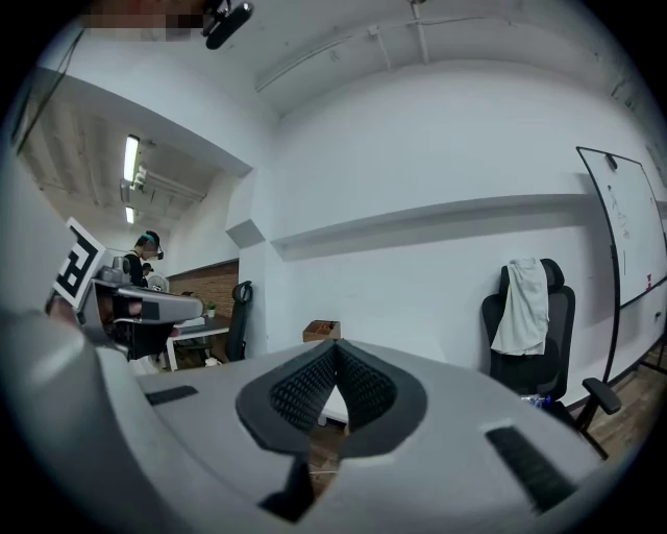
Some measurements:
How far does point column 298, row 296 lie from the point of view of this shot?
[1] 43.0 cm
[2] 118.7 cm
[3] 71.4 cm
[2]

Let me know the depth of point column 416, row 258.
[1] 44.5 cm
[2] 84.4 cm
[2]

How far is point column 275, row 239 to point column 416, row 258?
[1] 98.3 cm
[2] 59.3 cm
[1]

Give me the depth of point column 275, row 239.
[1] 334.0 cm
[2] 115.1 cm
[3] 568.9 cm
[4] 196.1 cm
[2]

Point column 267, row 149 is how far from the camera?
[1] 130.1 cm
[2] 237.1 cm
[1]

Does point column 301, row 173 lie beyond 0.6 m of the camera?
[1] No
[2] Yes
[2]

